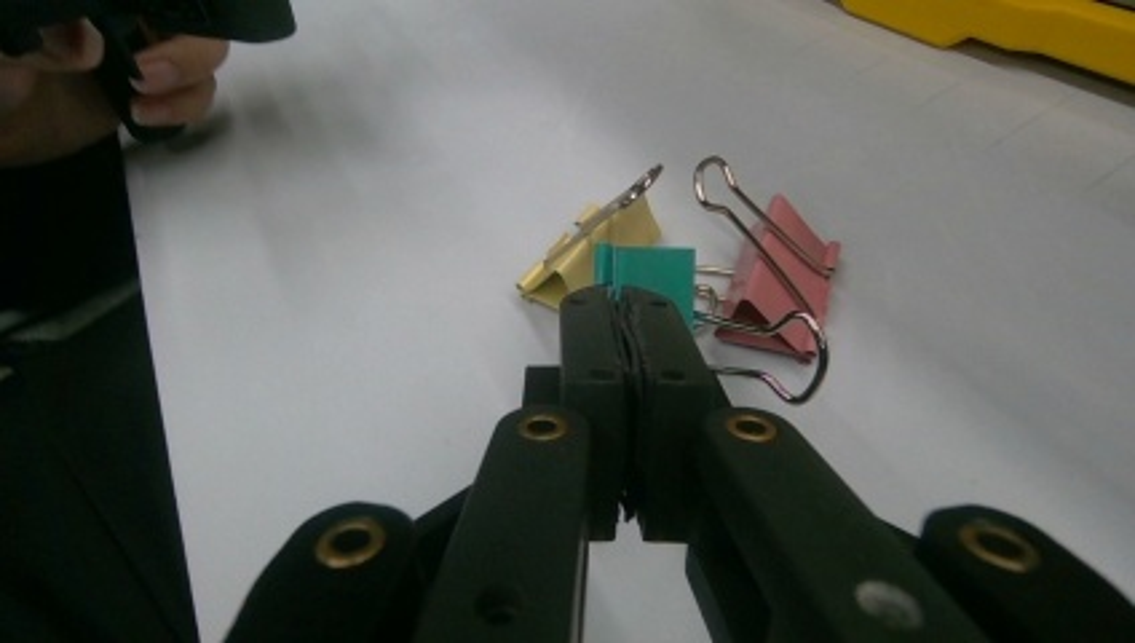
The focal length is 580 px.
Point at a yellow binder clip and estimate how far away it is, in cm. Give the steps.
Position in the image: (619, 223)
Edges: (520, 292), (649, 207)
Apparent size = √((649 - 520)² + (292 - 207)²) = 154 px
Actual size ≈ 4.8 cm
Depth = focal length · actual size / apparent size = 580 · 4.8 / 154 = 18.1 cm
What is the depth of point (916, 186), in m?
0.195
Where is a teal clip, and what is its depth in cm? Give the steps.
Position in the image: (643, 266)
Edges: (604, 284), (693, 288)
Apparent size = √((693 - 604)² + (288 - 284)²) = 89 px
Actual size ≈ 2.0 cm
Depth = focal length · actual size / apparent size = 580 · 2.0 / 89 = 13.0 cm
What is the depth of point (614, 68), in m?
0.264
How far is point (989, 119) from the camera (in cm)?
21.0
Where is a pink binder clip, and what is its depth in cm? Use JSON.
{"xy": [785, 261], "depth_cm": 15.9}
